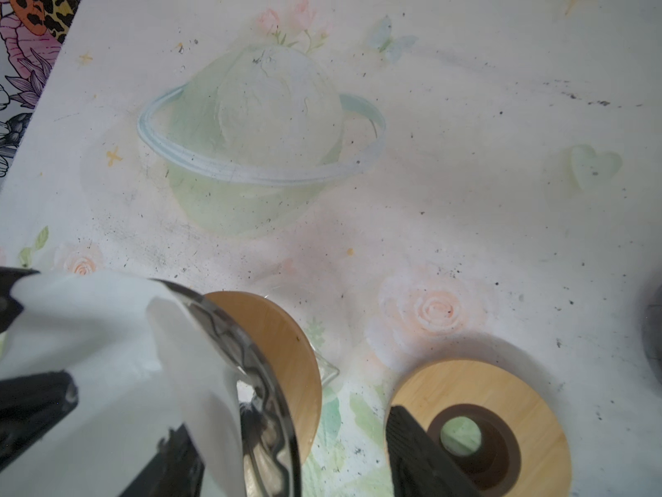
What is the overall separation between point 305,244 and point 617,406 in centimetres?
26.2

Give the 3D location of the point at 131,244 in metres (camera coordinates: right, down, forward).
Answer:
(-0.226, -0.004, 0.289)

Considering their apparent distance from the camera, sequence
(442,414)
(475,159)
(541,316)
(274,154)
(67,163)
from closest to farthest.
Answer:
(442,414) < (541,316) < (475,159) < (274,154) < (67,163)

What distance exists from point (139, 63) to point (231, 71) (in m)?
0.12

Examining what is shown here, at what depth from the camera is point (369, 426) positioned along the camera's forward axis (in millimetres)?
239

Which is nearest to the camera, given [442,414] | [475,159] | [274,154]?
[442,414]

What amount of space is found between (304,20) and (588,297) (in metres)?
0.34

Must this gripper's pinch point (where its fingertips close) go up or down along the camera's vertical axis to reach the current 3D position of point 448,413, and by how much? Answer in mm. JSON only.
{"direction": "down", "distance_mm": 59}

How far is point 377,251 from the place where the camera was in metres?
0.26

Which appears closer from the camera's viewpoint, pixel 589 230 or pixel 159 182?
pixel 589 230

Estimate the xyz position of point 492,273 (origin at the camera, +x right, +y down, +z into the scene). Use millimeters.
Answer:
(130, 20, 245)

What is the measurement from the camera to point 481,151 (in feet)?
0.85

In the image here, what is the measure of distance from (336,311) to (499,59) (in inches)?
9.78

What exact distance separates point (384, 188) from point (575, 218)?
0.15 metres

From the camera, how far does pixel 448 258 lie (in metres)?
0.25

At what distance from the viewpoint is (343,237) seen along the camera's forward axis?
0.861ft

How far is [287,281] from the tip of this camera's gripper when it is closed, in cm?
17.7

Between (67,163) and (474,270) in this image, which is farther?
(67,163)

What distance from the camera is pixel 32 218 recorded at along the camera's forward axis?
0.31 metres

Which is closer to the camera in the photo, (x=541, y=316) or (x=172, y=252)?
(x=541, y=316)

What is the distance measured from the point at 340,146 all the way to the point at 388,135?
4.4cm

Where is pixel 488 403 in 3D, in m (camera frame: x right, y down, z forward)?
(0.112, 0.105, 0.209)

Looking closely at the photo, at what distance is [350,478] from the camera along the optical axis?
0.773 ft

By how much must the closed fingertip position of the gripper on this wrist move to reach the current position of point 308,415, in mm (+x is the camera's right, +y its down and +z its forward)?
(1, 21, 40)

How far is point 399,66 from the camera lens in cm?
27.7

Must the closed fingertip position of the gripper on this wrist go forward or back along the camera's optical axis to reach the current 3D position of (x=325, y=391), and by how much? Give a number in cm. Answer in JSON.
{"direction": "forward", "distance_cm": 15.6}

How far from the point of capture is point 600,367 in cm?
22.9
